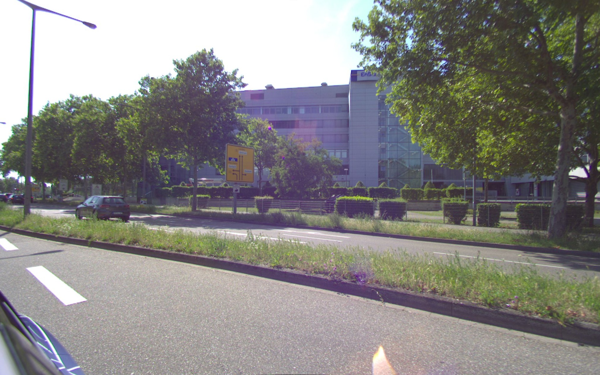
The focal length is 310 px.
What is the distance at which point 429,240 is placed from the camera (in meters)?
11.8

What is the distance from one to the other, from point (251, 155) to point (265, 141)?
29320mm

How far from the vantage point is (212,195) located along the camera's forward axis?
47570 millimetres

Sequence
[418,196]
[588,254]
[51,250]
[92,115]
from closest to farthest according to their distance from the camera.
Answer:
[51,250] < [588,254] < [92,115] < [418,196]

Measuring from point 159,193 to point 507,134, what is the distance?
47.8 metres

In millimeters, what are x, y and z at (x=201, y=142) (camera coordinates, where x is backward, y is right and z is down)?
(-26190, -7871, -3589)

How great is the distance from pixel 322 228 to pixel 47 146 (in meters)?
46.5

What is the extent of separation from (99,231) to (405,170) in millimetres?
71067

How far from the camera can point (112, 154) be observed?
34077 mm

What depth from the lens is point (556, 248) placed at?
9.43 meters

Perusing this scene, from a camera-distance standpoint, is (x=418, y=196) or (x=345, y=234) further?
(x=418, y=196)

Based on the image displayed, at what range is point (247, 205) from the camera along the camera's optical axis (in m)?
45.8

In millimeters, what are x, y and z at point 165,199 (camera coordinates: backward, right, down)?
(-49759, -20799, 1990)

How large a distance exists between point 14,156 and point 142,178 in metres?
37.3

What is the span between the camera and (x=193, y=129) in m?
29.6

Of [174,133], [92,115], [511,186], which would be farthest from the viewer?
[511,186]

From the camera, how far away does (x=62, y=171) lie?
49440mm

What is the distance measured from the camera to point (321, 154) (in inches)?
1597

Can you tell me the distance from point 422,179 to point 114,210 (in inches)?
2533

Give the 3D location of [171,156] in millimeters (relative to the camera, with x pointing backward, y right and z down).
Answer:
(-29358, -11648, -2749)

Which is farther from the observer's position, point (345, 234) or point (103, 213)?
point (103, 213)

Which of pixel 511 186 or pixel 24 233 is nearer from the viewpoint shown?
pixel 24 233

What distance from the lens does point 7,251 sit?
8.05m
